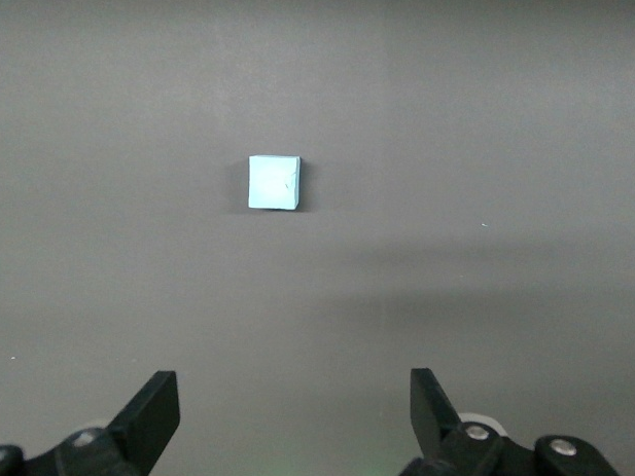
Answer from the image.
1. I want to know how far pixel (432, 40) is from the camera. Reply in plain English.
That's 0.497 m.
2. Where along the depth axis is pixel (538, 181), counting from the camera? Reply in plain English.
Estimated at 0.527 m.
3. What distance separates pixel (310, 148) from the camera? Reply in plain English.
Close to 0.529 m.
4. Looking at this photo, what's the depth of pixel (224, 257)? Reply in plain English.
Roughly 0.561 m.
